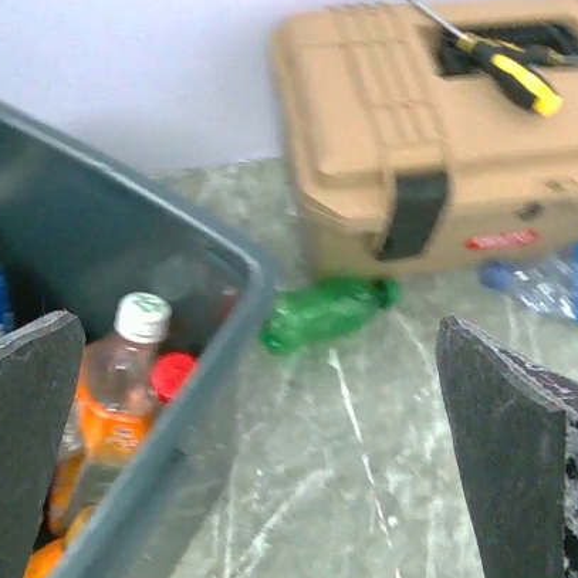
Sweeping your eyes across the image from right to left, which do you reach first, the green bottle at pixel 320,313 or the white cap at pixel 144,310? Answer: the green bottle
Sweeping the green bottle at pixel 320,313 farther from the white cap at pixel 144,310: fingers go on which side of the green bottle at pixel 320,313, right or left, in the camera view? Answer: left
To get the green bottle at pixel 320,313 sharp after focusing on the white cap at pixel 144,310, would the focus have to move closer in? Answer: no
